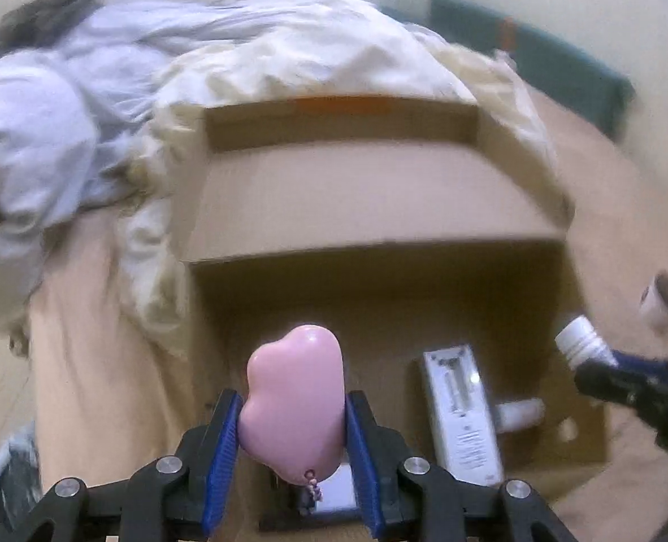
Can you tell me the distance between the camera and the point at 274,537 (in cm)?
17.5

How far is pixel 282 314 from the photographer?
289mm

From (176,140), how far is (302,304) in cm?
22.7

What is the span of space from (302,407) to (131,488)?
5.7 cm

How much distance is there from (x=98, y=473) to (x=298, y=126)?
14.73 inches

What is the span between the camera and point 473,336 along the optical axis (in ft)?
0.98

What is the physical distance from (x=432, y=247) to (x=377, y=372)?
119 millimetres

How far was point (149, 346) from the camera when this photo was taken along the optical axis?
293mm

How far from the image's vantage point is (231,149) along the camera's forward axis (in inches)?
12.52

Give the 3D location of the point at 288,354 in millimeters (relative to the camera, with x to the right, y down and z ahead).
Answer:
(-14, 25, 103)

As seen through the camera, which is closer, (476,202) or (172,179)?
(476,202)

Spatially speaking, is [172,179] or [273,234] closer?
[273,234]

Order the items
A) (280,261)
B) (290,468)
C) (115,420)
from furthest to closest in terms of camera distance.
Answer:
(115,420) > (280,261) > (290,468)

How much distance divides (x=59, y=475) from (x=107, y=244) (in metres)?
0.29

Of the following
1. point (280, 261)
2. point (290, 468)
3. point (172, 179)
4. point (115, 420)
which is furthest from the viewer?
point (172, 179)

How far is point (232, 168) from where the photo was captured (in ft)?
0.95

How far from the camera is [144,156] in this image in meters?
0.33

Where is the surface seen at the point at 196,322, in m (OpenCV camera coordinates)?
(-0.080, 0.029, 0.190)

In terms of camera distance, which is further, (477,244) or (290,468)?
(477,244)

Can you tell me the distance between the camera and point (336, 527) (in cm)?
18.9

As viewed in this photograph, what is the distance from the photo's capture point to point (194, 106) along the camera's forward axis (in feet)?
1.05

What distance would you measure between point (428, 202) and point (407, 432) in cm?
18.0

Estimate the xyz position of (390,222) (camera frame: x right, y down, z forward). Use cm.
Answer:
(3.7, -3.2, 22.4)
